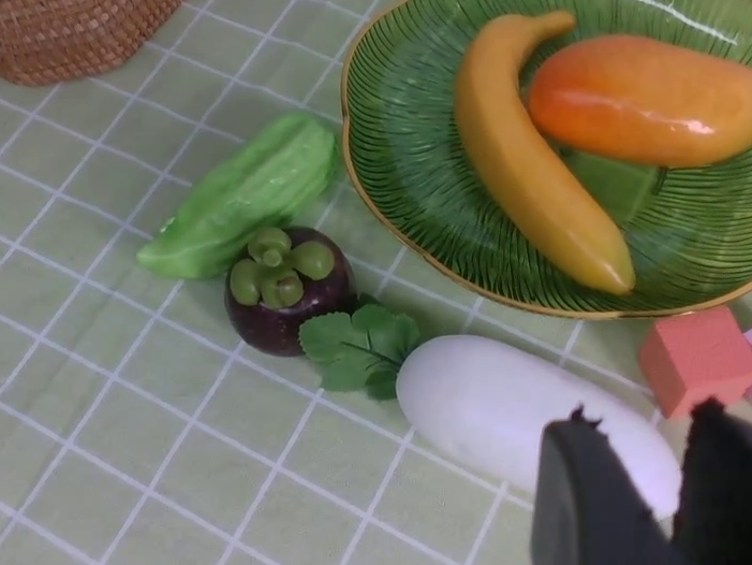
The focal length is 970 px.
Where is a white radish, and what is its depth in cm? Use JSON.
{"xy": [484, 392], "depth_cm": 42.2}
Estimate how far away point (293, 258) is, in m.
0.452
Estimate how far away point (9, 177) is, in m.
0.567
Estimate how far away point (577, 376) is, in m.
0.472
